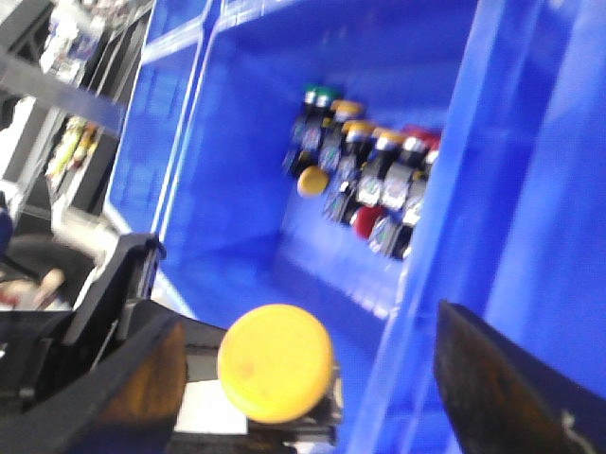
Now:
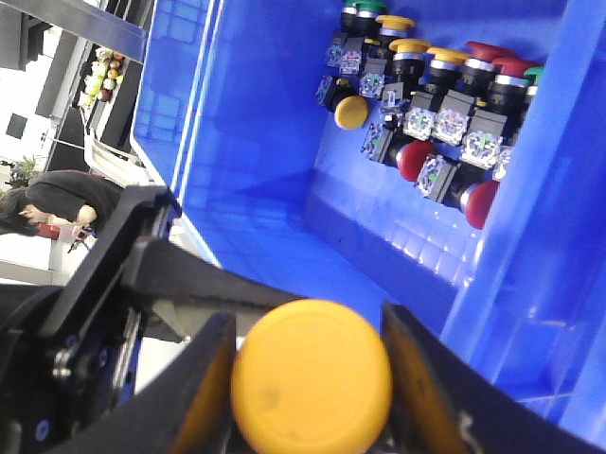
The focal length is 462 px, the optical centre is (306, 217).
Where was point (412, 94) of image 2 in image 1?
[363, 165]
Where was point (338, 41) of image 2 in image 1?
[300, 120]
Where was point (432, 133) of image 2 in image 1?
[380, 198]
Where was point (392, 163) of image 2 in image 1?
[348, 224]
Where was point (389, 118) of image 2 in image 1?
[345, 185]
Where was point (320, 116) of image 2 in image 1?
[286, 183]
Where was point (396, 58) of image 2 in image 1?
[348, 135]
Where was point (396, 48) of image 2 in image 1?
[349, 127]
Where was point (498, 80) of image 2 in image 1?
[430, 155]
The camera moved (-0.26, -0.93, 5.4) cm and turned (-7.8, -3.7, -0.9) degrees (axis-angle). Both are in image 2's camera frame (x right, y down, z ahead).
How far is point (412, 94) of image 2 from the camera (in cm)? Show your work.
Same point in image 1: (363, 165)
Lens distortion: small
With the camera's turn undone = (363, 165) rotated by (7.8, 3.7, 0.9) degrees = (397, 100)
Parallax in x = 397 - 412 = -15 px
Pixels from centre = 397 - 306 = 91 px
Depth = (focal length * move right - pixels from centre * move ahead) / parallax = (462 * (-0.26) - 91 * 5.4) / (-15) = (-120.12 - 491.4) / (-15) = -611.52 / (-15) = 40.8 cm
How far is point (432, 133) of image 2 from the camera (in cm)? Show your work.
Same point in image 1: (380, 198)
Lens distortion: small
With the camera's turn undone = (380, 198) rotated by (7.8, 3.7, 0.9) degrees = (413, 135)
Parallax in x = 413 - 432 = -19 px
Pixels from centre = 413 - 306 = 107 px
Depth = (focal length * move right - pixels from centre * move ahead) / parallax = (462 * (-0.26) - 107 * 5.4) / (-19) = (-120.12 - 577.8) / (-19) = -697.92 / (-19) = 36.7 cm
